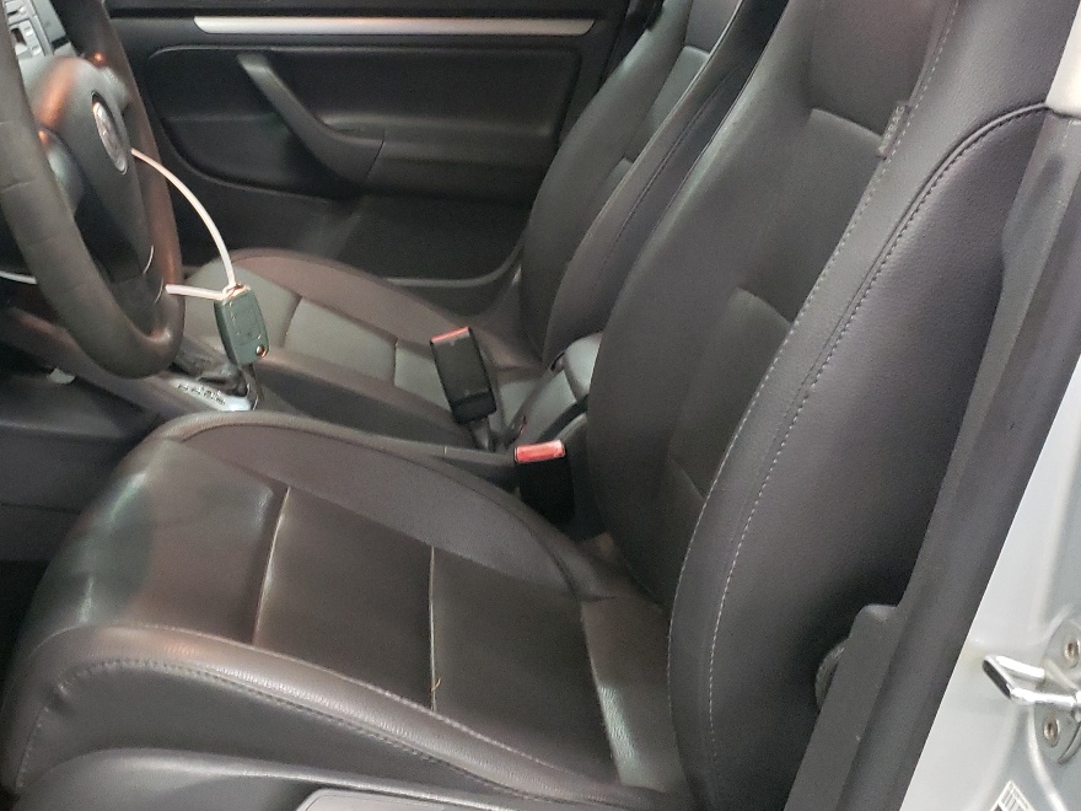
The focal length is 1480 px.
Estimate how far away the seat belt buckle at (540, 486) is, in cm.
141.6
